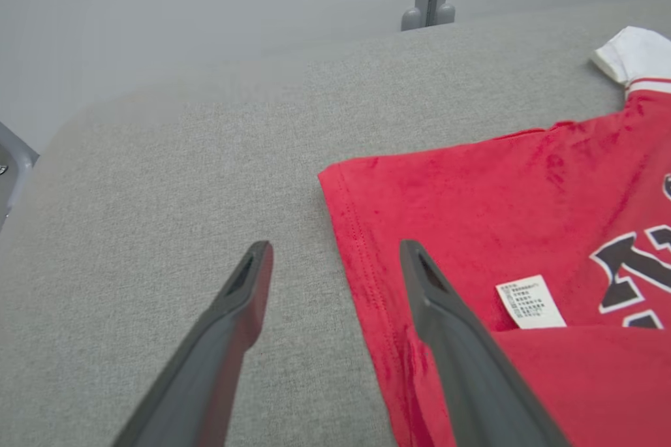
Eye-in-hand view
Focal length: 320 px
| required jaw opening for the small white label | 1.0 inches |
